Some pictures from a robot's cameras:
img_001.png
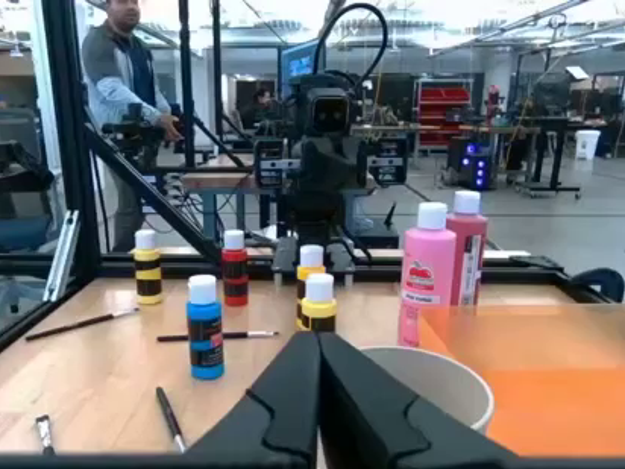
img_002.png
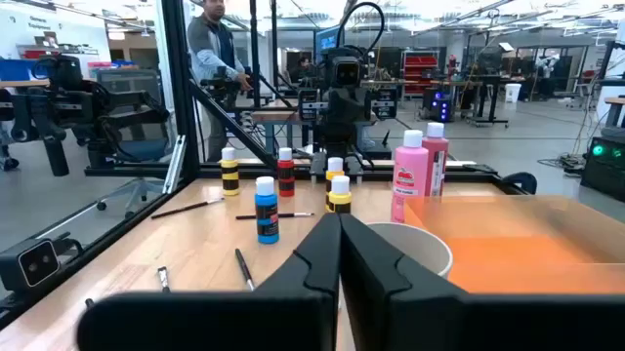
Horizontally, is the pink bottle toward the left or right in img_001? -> right
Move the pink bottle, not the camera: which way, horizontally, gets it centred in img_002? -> left
